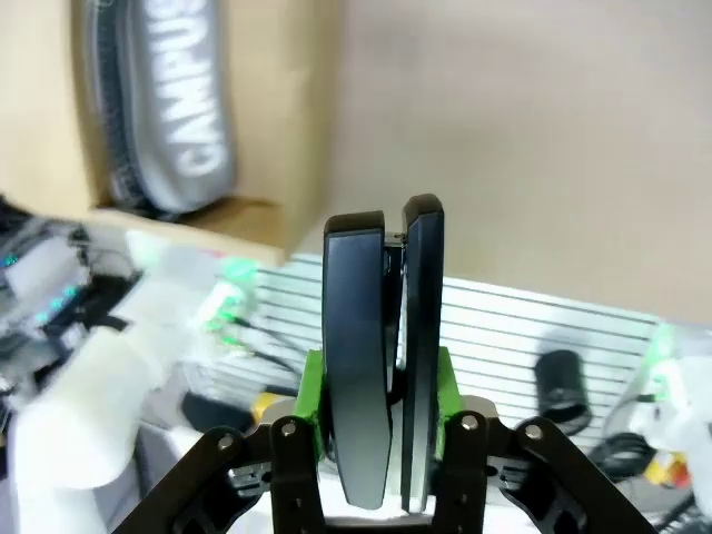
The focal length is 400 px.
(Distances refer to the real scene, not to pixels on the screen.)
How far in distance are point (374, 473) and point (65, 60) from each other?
1.083 feet

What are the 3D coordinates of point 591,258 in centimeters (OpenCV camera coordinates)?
(19.5, -1.4, 29.8)

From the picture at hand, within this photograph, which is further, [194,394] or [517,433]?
[194,394]

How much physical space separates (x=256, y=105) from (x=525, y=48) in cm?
20.7

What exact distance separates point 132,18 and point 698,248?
471 mm

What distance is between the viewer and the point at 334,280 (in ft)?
0.358

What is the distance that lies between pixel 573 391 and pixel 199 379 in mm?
709

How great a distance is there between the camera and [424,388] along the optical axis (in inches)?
4.64

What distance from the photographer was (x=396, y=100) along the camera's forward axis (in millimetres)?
272

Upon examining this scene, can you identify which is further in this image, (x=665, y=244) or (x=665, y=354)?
(x=665, y=354)

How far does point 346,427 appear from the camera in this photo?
12.3cm

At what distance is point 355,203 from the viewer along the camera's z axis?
32.8 centimetres

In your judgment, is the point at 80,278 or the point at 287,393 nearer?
the point at 287,393

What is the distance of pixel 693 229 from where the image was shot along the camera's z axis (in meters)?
0.254

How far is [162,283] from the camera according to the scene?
0.538 metres

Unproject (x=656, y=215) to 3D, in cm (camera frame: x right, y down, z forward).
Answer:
(24.1, -4.9, 25.9)

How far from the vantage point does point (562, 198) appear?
0.914ft
